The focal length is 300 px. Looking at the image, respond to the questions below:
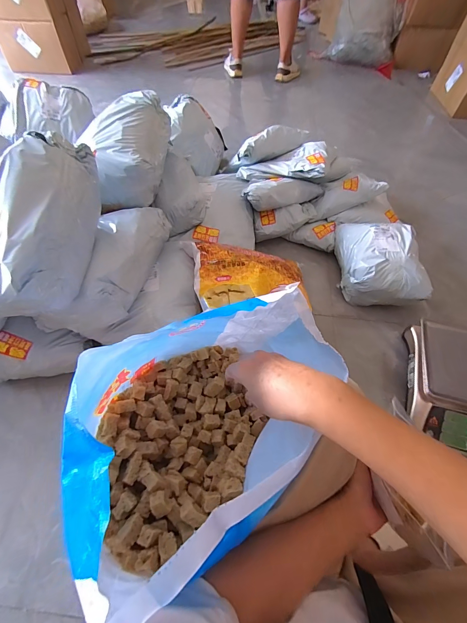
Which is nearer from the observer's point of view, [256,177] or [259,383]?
[259,383]

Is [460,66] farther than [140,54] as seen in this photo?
No

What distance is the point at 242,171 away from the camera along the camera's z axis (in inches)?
43.12

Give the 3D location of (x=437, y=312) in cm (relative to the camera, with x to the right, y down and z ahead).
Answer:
(70.8, 0.4, 102.9)

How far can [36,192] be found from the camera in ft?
1.848

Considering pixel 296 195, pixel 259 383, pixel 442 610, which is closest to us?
pixel 259 383

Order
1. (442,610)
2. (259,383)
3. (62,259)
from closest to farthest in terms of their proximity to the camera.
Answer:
(259,383), (442,610), (62,259)

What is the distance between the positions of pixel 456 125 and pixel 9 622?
2.686 m

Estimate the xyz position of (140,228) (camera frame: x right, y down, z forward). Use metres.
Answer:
(-0.242, -0.216, 0.771)

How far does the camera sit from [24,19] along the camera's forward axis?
1621 millimetres

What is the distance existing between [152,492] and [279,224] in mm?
937

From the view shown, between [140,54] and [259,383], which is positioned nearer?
[259,383]

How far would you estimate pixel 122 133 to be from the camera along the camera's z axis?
772mm

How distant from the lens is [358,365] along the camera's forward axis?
2.762ft

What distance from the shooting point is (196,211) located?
3.155 feet

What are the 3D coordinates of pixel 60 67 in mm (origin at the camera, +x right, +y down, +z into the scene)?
(-1036, -1458, 1772)

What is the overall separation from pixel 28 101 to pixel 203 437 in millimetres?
1369

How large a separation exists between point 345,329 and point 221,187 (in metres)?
0.657

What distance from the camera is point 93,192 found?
65.9 cm

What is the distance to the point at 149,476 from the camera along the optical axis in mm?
373

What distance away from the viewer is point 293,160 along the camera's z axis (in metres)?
1.091

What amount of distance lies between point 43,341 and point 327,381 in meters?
0.762

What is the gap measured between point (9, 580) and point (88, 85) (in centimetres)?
228.5
